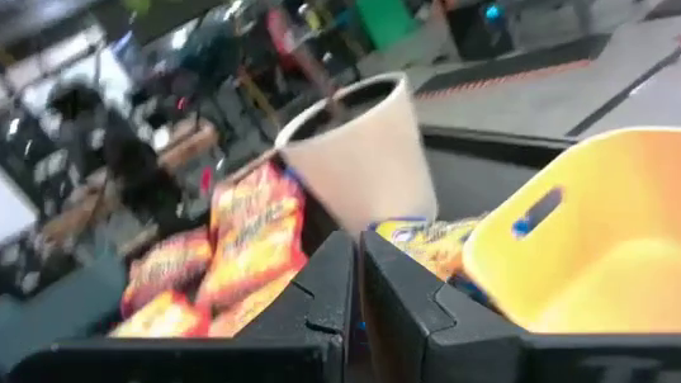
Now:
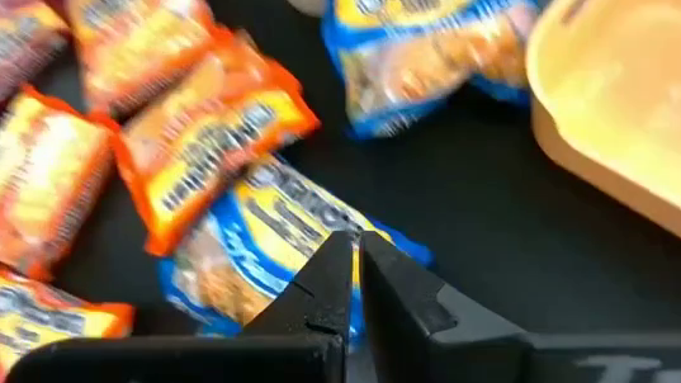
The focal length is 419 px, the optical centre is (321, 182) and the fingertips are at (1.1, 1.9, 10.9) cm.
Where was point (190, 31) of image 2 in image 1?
[279, 255]
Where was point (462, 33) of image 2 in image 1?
[452, 251]
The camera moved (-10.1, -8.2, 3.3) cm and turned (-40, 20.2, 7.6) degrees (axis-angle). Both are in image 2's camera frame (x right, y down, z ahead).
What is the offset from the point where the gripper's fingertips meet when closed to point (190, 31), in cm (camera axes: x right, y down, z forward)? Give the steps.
Same point in image 1: (279, 255)
Lens distortion: small
With the camera's turn undone = (279, 255) rotated by (40, -20.2, -7.6) degrees = (82, -54)
Shift in x = 82 - 190 = -108 px
Pixels from centre = 82 - 321 = -239 px
Depth = (focal length * move right - pixels from centre * move ahead) / shift = (419 * (-10.1) - (-239) * 3.3) / (-108) = (-4231.9 - (-788.7)) / (-108) = -3443.2 / (-108) = 31.9 cm
Right of the camera = (x - centre x) * depth / focal length = (190 - 321) * 31.9 / 419 = -10.0 cm
Down from the camera = (y - centre y) * depth / focal length = (31 - 182) * 31.9 / 419 = -11.5 cm
Offset = (right, down, depth) - fingertips = (-10.0, -11.5, 31.9) - (1.1, 1.9, 10.9) = (-11.1, -13.4, 21.0) cm
Would the fingertips close on that exact spot? no
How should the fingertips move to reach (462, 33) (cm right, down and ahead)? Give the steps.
Same point in image 1: (452, 251)
Lens distortion: small
With the camera's turn undone = (452, 251) rotated by (40, -20.2, -7.6) degrees = (289, -75)
Shift in x = 289 - 462 = -173 px
Pixels from centre = 289 - 321 = -32 px
Depth = (focal length * move right - pixels from centre * move ahead) / shift = (419 * (-10.1) - (-32) * 3.3) / (-173) = (-4231.9 - (-105.6)) / (-173) = -4126.3 / (-173) = 23.9 cm
Right of the camera = (x - centre x) * depth / focal length = (462 - 321) * 23.9 / 419 = 8.0 cm
Down from the camera = (y - centre y) * depth / focal length = (33 - 182) * 23.9 / 419 = -8.5 cm
Offset = (right, down, depth) - fingertips = (8.0, -8.5, 23.9) - (1.1, 1.9, 10.9) = (6.9, -10.4, 13.0) cm
Would the fingertips close on that exact spot? no
